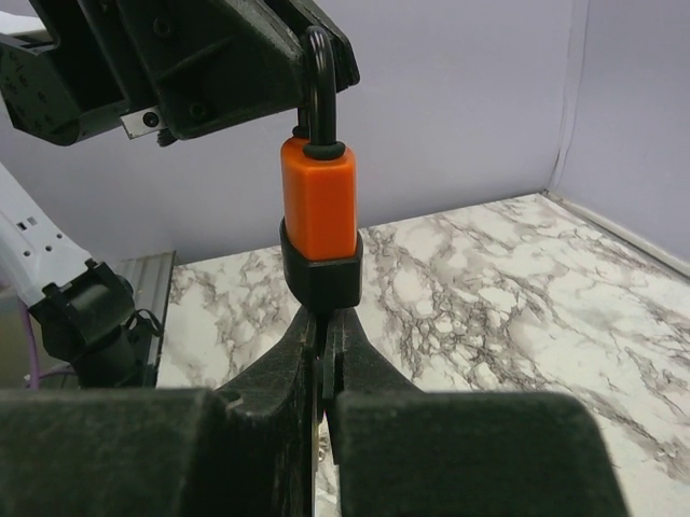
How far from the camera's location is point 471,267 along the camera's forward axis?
64.6 centimetres

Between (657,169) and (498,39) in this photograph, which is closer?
(657,169)

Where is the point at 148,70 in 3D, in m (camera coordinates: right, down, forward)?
(-0.074, -0.070, 0.156)

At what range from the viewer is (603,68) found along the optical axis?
686 mm

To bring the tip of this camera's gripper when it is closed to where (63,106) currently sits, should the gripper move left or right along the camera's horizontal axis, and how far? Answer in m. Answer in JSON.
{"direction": "left", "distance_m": 0.160}

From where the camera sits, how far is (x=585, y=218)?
754 mm

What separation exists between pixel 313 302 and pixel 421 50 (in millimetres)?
664

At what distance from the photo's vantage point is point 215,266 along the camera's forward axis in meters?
0.710

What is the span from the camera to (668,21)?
0.566 meters

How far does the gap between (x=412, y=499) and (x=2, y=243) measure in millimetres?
479

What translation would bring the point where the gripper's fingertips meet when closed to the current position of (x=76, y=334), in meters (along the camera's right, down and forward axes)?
(-0.263, 0.055, 0.269)

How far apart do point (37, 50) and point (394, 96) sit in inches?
21.67

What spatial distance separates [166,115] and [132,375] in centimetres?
42.2

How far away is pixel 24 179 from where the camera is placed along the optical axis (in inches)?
25.01

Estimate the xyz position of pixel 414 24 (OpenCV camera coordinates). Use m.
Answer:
(0.105, -0.366, 0.653)

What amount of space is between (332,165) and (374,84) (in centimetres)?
63.0

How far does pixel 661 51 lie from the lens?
1.919 feet

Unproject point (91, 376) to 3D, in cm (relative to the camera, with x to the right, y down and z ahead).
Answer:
(-28.4, 12.9, 46.6)

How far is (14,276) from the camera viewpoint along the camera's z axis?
39.6cm

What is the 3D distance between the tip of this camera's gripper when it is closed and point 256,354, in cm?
39.7

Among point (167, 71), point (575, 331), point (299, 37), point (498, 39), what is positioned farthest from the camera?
point (498, 39)

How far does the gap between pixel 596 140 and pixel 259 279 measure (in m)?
0.622

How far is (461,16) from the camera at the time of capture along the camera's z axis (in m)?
0.664

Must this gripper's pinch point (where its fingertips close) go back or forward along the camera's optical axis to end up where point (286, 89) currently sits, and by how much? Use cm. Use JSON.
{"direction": "back", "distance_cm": 3.0}

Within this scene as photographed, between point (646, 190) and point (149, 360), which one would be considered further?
point (646, 190)

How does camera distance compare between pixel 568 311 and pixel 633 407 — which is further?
pixel 568 311

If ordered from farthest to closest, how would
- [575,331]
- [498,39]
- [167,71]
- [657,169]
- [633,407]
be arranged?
[498,39] > [657,169] > [575,331] > [633,407] > [167,71]
